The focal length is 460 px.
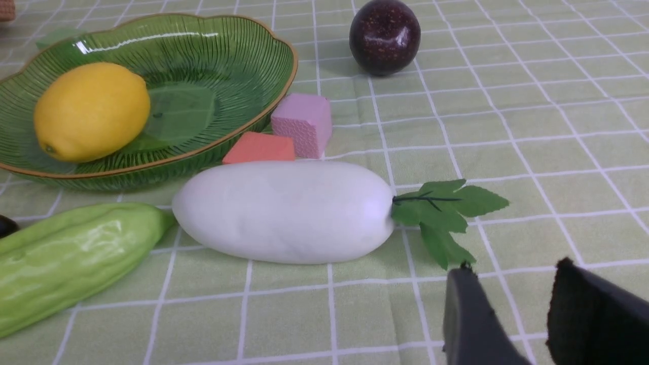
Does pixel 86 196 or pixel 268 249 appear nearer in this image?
pixel 268 249

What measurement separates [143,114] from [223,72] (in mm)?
104

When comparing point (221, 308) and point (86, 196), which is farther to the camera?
point (86, 196)

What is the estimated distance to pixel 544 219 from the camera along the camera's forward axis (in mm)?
288

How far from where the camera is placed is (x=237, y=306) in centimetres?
25.6

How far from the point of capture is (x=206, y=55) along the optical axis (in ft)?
1.487

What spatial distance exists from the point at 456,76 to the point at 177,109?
0.824ft

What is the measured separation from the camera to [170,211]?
0.313 m

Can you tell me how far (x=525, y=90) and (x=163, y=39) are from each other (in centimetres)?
34.3

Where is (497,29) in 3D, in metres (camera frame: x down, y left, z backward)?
(-0.166, -0.168, -0.476)

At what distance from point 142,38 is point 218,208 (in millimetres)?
286

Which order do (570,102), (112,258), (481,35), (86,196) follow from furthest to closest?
(481,35), (570,102), (86,196), (112,258)

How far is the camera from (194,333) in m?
0.246

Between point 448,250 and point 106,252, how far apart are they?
7.39 inches

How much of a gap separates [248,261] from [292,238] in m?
0.046

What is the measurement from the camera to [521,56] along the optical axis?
0.435 m

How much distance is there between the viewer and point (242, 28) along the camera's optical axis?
1.437 feet

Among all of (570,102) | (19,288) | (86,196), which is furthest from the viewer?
(570,102)

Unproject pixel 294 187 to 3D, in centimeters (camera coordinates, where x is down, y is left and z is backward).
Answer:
(-0.2, 2.1, -25.0)

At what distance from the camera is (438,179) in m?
0.321

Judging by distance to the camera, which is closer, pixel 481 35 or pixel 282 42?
pixel 282 42

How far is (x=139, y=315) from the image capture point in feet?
0.841

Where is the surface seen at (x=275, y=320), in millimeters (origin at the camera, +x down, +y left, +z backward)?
(70, 32, -248)
